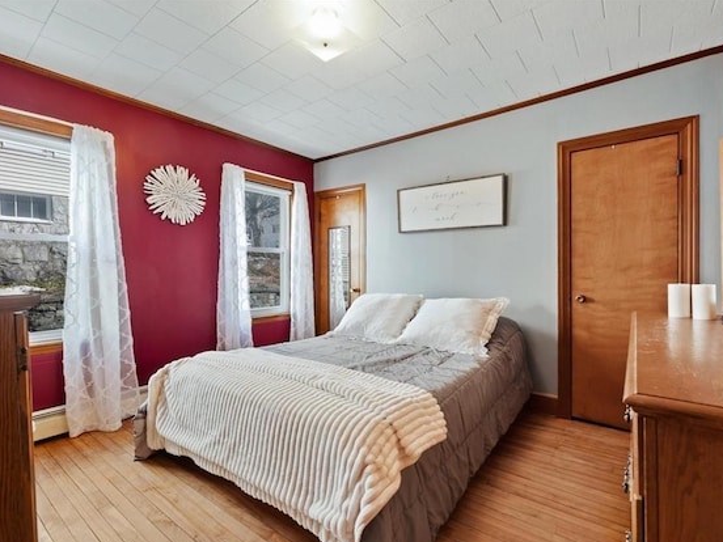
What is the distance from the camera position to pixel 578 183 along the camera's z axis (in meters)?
2.61

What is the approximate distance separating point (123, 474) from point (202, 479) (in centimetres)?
45

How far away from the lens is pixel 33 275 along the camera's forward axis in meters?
2.58

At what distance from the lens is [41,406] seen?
8.12 ft

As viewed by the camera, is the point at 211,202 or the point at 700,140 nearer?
the point at 700,140

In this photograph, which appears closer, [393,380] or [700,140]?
[393,380]

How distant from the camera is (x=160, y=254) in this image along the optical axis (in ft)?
9.95

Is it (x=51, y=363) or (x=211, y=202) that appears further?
(x=211, y=202)

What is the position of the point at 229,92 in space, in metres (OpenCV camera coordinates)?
(-0.95, -1.30, 2.71)

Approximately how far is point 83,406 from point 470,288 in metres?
2.99

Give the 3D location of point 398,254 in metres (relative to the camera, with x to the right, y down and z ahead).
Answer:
(0.38, -0.16, 3.61)

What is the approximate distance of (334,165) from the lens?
4153 mm

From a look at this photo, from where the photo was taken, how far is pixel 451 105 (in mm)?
2876

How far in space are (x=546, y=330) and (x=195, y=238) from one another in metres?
3.00

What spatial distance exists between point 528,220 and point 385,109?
4.76 feet

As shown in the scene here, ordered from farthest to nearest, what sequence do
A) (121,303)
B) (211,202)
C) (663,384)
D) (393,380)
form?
(211,202) > (121,303) > (393,380) > (663,384)

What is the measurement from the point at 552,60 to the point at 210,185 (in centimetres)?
284

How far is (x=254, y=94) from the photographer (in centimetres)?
275

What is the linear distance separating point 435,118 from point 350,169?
3.87ft

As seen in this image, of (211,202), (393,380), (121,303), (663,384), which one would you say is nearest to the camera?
(663,384)

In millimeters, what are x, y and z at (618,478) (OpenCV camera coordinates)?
(1363, 1099, 1863)

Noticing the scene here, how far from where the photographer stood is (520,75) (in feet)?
7.94

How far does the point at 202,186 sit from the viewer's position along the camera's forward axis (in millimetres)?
3303
